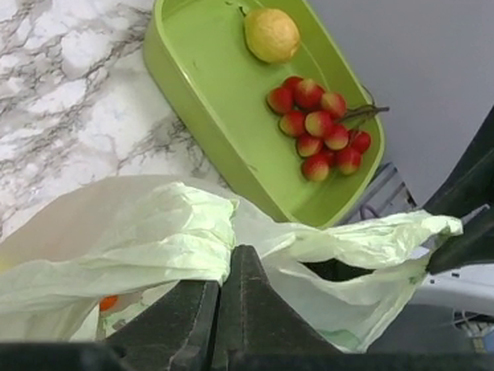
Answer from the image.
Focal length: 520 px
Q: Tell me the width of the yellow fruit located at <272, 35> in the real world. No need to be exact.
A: 8 cm
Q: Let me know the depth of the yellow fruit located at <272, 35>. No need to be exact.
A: 72 cm
